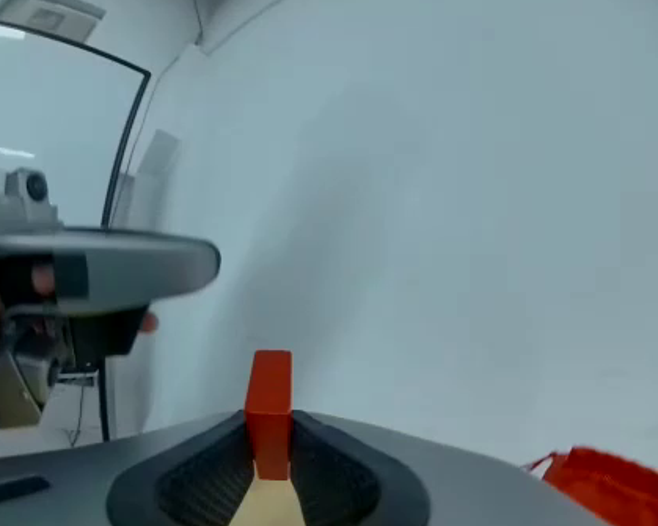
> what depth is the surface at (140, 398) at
Around 62.5 cm
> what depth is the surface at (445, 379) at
Around 28.3 cm
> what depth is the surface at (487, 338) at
Around 27.5 cm
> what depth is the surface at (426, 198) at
Around 34.1 cm
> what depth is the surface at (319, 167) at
Around 43.1 cm
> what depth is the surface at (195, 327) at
Around 52.4 cm
